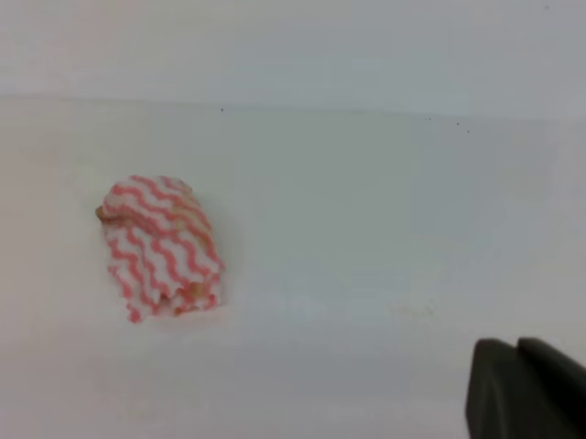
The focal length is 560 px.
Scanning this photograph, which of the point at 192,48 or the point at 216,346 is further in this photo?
the point at 192,48

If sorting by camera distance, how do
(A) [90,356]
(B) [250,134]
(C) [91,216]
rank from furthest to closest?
(B) [250,134]
(C) [91,216]
(A) [90,356]

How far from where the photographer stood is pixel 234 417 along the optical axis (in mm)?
321

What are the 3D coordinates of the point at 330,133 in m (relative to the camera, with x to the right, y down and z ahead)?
(0.050, -0.106, 0.580)

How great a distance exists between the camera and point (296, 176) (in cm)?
52.3

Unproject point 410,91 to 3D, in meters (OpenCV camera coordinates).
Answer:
(0.131, -0.149, 0.573)

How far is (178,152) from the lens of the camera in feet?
1.760

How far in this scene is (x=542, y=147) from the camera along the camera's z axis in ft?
1.867

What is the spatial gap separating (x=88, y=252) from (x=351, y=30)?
31.8cm

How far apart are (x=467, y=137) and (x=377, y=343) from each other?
0.967 ft

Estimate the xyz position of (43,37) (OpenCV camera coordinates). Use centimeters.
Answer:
(-23.3, -19.3, 54.7)

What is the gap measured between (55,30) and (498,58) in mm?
431

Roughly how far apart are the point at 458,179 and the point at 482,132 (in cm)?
8.7

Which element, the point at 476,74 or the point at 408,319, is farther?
the point at 476,74

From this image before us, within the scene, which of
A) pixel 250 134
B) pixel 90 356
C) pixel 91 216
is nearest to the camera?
pixel 90 356

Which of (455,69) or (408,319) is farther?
(455,69)

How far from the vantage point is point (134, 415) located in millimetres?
315

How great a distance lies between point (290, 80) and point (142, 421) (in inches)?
14.94

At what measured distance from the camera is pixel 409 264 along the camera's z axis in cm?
44.1

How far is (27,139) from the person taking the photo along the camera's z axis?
0.523m

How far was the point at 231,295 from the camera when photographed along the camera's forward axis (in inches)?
15.60

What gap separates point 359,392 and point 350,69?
34.1 cm

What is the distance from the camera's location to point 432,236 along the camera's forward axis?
0.469 meters
